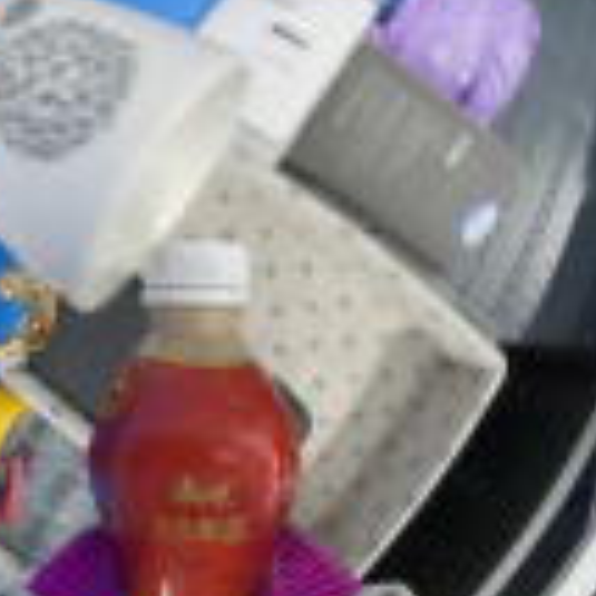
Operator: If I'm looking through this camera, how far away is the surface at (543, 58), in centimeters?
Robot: 75.7 cm
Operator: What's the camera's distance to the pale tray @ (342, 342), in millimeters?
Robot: 449 mm
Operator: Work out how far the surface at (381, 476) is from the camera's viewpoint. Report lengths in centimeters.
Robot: 43.5 cm
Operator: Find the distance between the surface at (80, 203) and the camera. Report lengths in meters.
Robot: 0.093 m
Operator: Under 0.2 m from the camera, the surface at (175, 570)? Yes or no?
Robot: yes
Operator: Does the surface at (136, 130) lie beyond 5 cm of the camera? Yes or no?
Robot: yes
